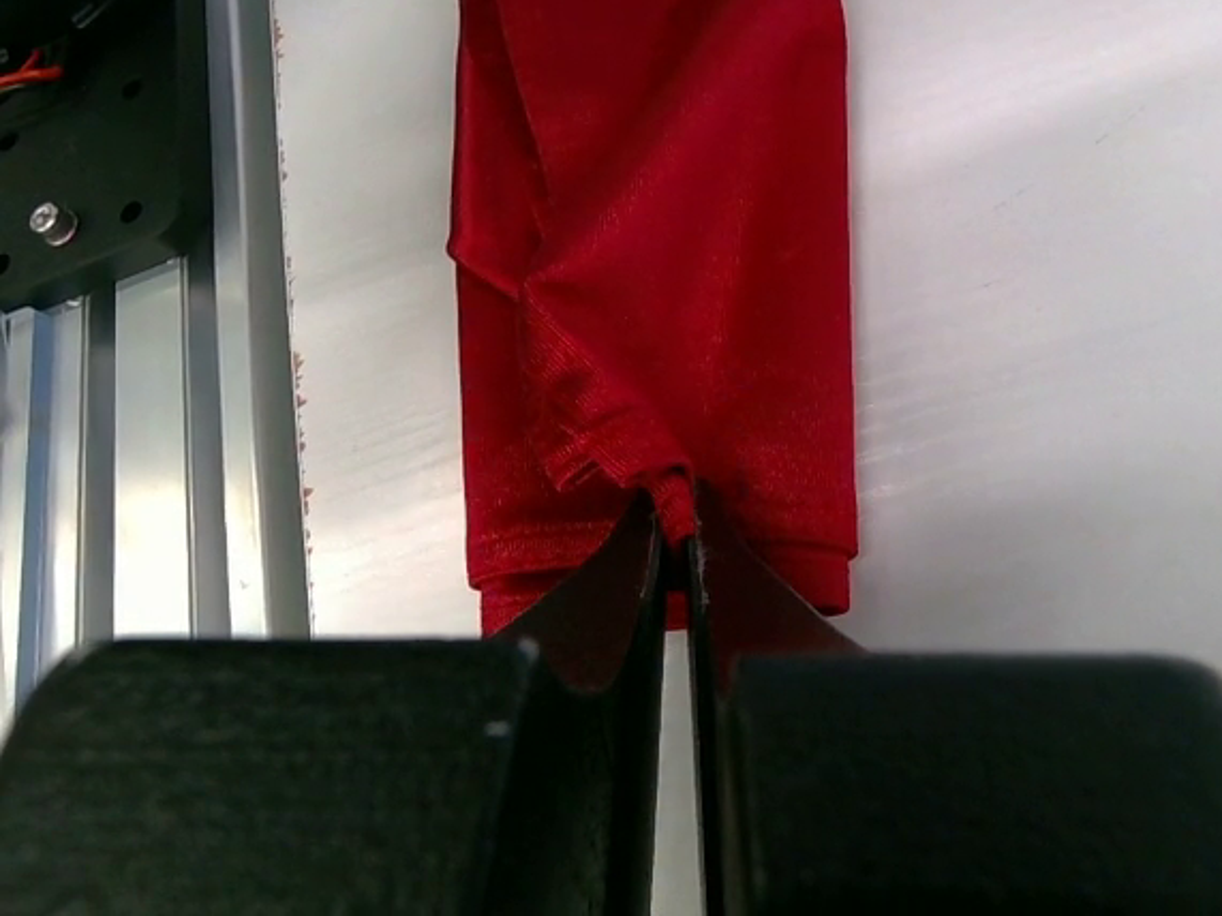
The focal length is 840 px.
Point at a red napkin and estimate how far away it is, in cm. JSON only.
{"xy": [653, 242], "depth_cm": 15.7}
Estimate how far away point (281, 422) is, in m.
0.191
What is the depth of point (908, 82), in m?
0.177
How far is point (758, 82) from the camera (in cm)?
16.8
